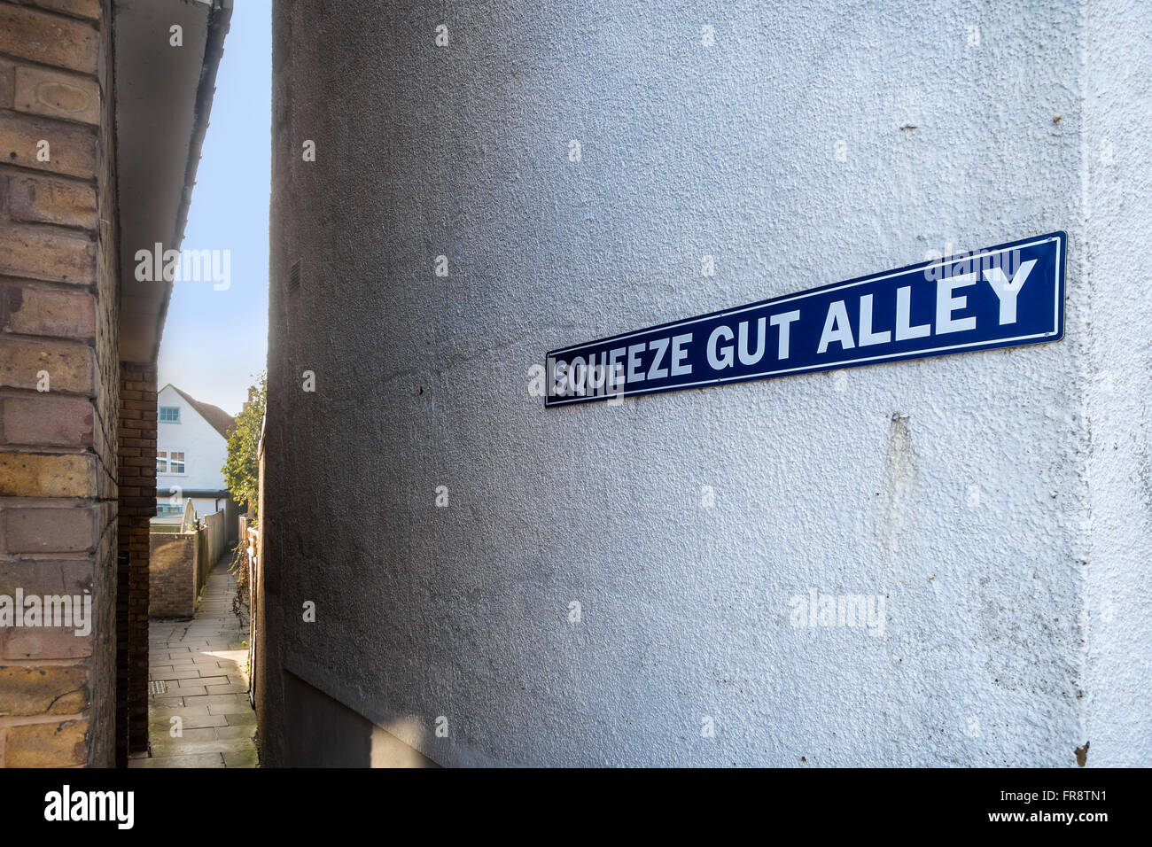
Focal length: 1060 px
Input: How far away from the viewer does the red brick at 52,202 sit in feet?
Output: approximately 4.7 feet
